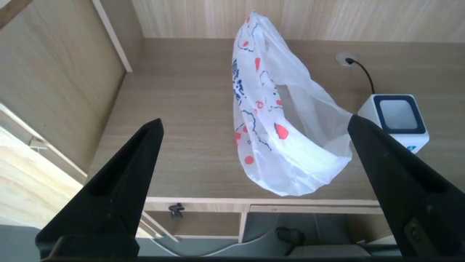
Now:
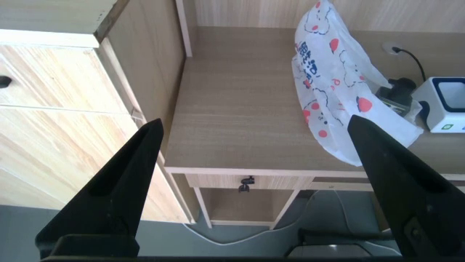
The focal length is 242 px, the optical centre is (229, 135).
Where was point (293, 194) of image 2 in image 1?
[243, 215]
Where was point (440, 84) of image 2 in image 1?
[382, 103]
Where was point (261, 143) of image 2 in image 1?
[188, 167]
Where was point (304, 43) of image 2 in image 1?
[235, 60]
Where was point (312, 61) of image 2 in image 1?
[240, 81]
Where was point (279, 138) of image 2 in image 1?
[208, 162]
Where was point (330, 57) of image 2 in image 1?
[255, 78]
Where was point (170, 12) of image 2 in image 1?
[93, 28]
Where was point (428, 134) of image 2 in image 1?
hidden
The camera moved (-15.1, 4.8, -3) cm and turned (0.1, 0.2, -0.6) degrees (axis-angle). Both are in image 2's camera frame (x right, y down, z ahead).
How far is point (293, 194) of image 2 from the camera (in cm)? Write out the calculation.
Same point in image 1: (243, 215)
Lens distortion: small
Without the rotation = (243, 215) rotated by (-0.1, -0.2, 0.6) degrees = (241, 216)
Disparity in x = 241 - 293 = -52 px
Pixels from centre = 241 - 229 = 12 px
Depth = (focal length * move right - pixels from centre * move ahead) / disparity = (242 * (-15.1) - 12 * (-3)) / (-52) = (-3654.2 - (-36)) / (-52) = -3618.2 / (-52) = 69.6 cm
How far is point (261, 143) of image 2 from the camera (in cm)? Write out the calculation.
Same point in image 1: (188, 167)
Lens distortion: small
Without the rotation = (188, 167) rotated by (-0.1, -0.2, 0.6) degrees = (187, 167)
Disparity in x = 187 - 261 = -74 px
Pixels from centre = 187 - 229 = -42 px
Depth = (focal length * move right - pixels from centre * move ahead) / disparity = (242 * (-15.1) - (-42) * (-3)) / (-74) = (-3654.2 - 126) / (-74) = -3780.2 / (-74) = 51.1 cm
